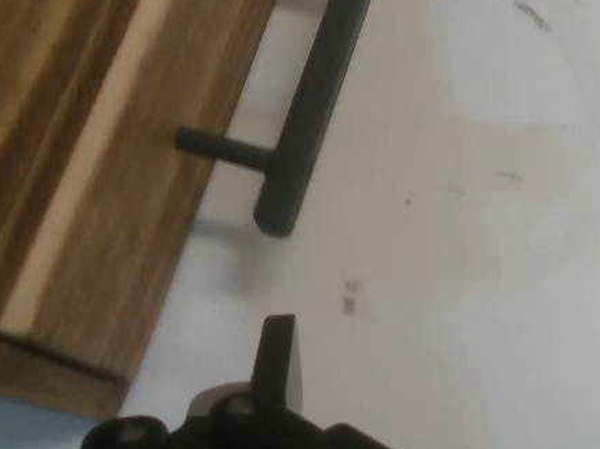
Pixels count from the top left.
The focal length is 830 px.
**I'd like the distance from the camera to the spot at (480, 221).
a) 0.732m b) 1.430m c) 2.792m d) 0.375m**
d) 0.375m

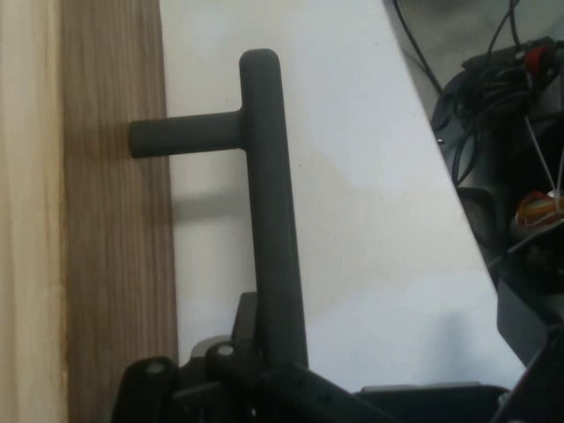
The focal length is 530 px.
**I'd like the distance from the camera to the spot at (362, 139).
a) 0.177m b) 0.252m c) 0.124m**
b) 0.252m

